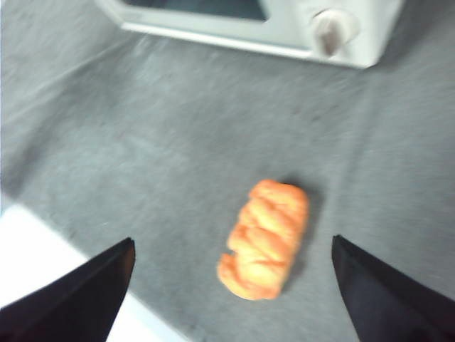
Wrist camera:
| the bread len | 10.6 centimeters |
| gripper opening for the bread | 6.1 centimeters |
